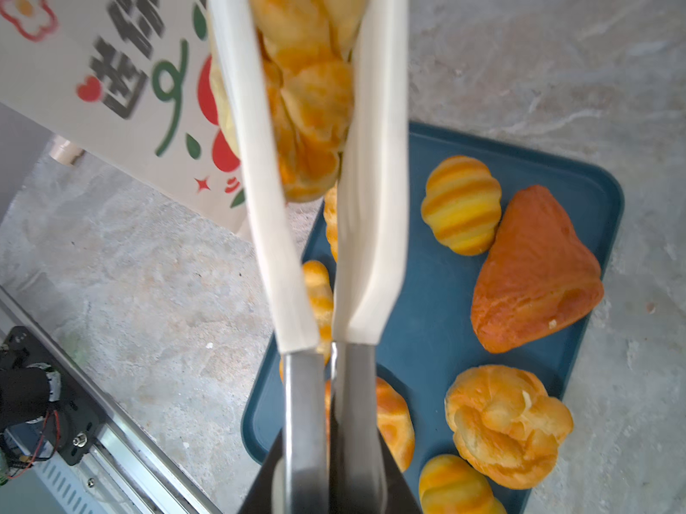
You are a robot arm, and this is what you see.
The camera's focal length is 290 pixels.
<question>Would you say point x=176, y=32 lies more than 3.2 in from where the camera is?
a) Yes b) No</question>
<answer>a) Yes</answer>
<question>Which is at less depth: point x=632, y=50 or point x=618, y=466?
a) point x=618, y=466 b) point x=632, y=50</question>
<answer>a) point x=618, y=466</answer>
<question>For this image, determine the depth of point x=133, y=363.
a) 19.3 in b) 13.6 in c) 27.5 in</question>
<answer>b) 13.6 in</answer>
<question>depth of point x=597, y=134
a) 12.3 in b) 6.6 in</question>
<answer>a) 12.3 in</answer>
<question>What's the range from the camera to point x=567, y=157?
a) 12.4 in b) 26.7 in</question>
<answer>a) 12.4 in</answer>
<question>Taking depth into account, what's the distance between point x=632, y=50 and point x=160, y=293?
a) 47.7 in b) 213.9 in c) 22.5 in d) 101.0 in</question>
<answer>c) 22.5 in</answer>
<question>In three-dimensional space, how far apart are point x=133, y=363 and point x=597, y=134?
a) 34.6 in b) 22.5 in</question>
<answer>b) 22.5 in</answer>
